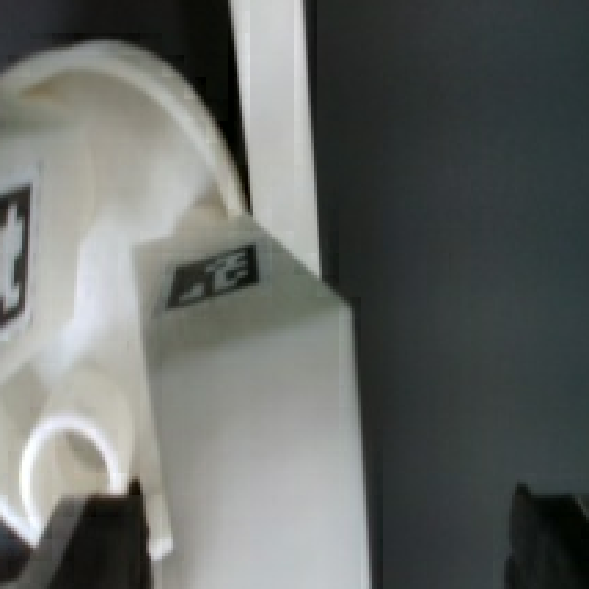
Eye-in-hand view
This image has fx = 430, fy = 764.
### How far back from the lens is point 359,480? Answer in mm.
78 mm

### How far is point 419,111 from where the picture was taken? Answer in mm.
167 mm

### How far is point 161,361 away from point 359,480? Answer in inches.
1.4 in

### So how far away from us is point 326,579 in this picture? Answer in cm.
8.0 cm

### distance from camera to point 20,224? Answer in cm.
10.6 cm

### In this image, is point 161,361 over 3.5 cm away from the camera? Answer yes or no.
Yes

